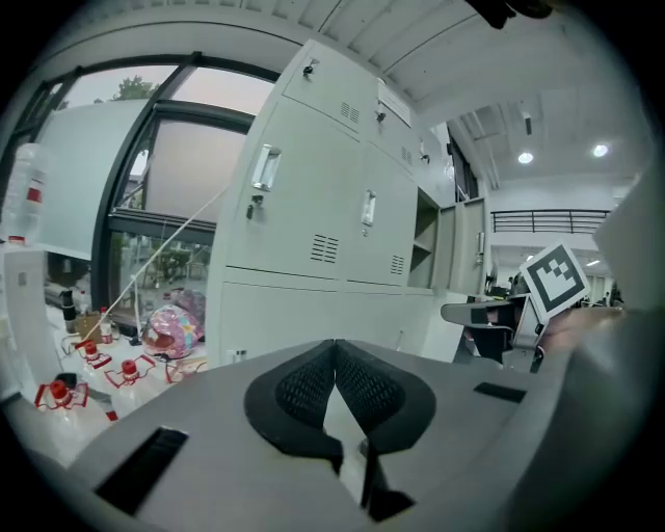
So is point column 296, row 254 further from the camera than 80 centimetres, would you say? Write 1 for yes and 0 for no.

0

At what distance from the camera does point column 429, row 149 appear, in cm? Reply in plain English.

The distance between the lens and point column 429, row 149 is 64.4 centimetres.

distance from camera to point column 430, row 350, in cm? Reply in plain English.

From the lens, point column 430, row 350 is about 74.7 centimetres away.

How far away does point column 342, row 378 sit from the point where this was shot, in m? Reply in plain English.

In this image, the depth of point column 342, row 378 is roughly 0.093 metres.

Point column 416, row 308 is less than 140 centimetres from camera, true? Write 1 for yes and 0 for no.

1

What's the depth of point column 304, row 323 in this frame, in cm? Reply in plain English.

The distance from the camera to point column 304, row 323 is 37.2 centimetres.

